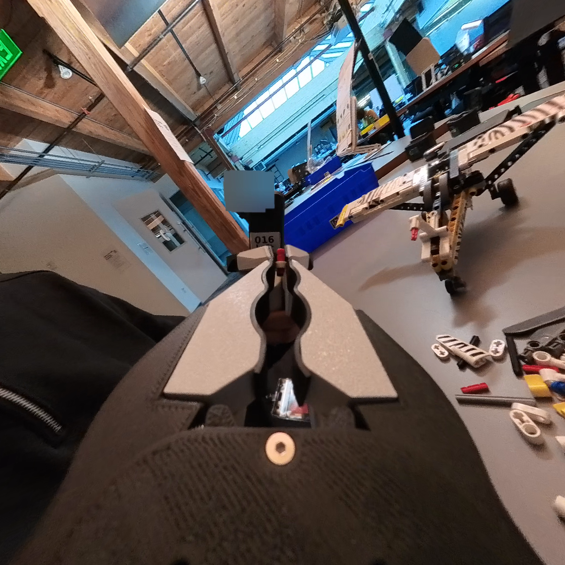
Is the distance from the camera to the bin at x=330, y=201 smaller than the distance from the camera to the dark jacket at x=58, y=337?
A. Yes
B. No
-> B. No
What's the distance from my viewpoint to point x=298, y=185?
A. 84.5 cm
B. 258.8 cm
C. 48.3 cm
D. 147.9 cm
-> B. 258.8 cm
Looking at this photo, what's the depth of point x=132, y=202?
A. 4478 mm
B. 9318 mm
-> A. 4478 mm
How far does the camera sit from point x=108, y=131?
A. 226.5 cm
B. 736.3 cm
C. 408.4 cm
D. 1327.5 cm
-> C. 408.4 cm
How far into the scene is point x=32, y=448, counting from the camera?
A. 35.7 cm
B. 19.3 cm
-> B. 19.3 cm
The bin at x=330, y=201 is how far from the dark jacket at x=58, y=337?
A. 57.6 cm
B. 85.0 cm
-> A. 57.6 cm
